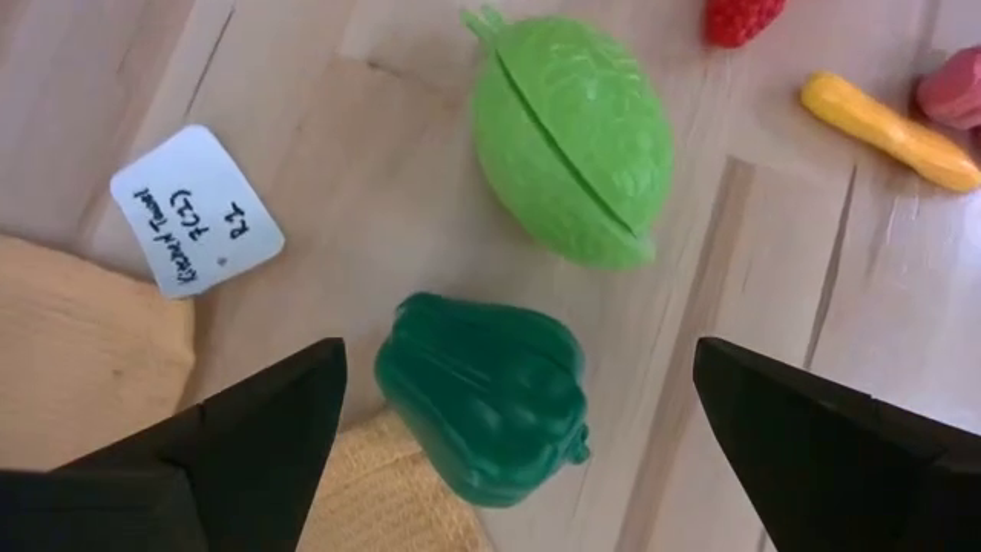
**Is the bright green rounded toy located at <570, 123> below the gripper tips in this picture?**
no

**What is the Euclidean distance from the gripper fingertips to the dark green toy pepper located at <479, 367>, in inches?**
0.6 in

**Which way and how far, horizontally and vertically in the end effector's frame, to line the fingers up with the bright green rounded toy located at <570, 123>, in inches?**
0.3 in right, then 1.9 in up

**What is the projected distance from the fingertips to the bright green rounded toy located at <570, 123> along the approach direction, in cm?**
2.1 cm

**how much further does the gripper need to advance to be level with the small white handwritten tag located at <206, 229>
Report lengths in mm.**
46 mm

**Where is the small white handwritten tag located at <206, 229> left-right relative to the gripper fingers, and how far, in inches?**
3.7 in left

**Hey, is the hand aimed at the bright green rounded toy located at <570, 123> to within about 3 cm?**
no

